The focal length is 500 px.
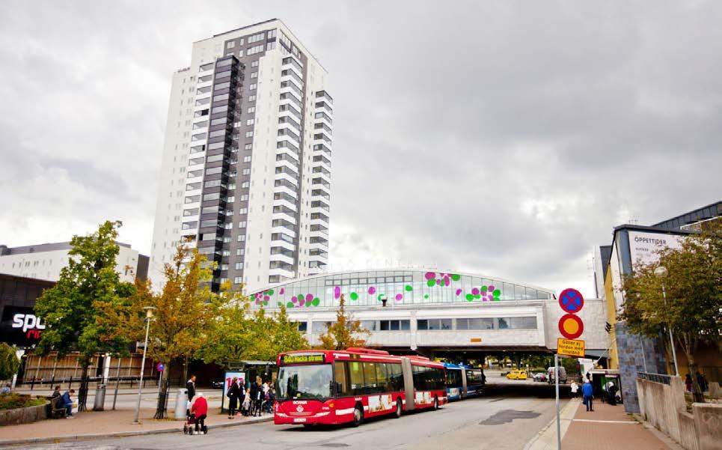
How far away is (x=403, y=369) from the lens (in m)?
27.9

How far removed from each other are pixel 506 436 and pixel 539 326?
33.0 meters

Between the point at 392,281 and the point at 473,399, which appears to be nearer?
the point at 473,399

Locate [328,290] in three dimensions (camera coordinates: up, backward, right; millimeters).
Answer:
(-8241, -63344, -4168)

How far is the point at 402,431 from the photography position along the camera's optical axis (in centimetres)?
1925

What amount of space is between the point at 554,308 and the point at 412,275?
16991 mm

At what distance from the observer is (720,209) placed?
70.3m

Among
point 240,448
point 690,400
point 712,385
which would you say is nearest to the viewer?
point 240,448

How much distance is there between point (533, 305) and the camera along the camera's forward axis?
4981 centimetres

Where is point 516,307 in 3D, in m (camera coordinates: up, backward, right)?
(-8.26, -50.22, 15.62)

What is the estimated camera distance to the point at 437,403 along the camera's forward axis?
32812 millimetres

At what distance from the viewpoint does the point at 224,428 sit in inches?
830

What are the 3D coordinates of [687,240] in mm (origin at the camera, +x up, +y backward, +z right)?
(-669, -21297, 13917)

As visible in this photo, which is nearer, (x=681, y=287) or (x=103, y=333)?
(x=681, y=287)

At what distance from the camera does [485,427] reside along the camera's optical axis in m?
21.2

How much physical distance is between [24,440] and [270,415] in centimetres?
1367

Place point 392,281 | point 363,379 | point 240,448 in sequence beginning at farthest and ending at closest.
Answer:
point 392,281
point 363,379
point 240,448

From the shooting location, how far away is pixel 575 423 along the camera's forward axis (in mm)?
22828

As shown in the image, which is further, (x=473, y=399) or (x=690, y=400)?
(x=473, y=399)

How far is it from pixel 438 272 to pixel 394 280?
5.71 m

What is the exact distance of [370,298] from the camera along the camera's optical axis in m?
61.4

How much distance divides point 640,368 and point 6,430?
32.5m

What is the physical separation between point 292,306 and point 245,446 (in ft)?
164
